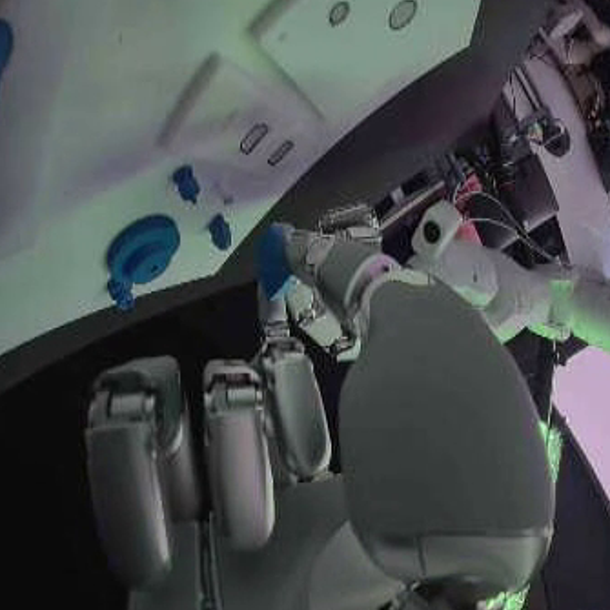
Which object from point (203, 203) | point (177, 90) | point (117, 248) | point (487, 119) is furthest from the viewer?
point (487, 119)

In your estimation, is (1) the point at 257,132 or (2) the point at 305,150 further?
(2) the point at 305,150

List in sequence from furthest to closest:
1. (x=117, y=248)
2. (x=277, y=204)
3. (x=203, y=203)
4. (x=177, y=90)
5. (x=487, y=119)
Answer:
(x=487, y=119) → (x=277, y=204) → (x=203, y=203) → (x=117, y=248) → (x=177, y=90)

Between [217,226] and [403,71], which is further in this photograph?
[217,226]

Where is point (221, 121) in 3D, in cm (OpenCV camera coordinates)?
(-5.0, -8.7, 12.8)

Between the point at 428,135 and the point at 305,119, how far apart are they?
29.6cm

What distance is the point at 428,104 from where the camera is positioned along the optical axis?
0.832 feet

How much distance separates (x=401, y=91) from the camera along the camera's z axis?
0.678 ft

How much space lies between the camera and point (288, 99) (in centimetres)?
14.6

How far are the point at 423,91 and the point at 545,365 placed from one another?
1.791 ft

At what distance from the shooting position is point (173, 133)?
11.5 cm

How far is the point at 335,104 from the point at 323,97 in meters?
0.022

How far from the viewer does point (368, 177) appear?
0.401 m

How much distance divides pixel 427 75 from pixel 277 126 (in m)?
0.171

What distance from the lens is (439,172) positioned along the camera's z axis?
1297 mm

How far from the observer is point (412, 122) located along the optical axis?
0.282 metres

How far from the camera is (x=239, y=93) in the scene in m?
0.119

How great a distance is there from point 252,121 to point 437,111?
29.1 cm

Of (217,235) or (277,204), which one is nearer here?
(217,235)

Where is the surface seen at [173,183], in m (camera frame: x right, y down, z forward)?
(-0.093, -0.070, 0.155)

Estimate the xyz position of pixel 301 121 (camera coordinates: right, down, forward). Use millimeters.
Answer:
(-5, -115, 174)

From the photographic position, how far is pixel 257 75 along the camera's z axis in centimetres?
11.7

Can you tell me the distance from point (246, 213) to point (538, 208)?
140.9 centimetres
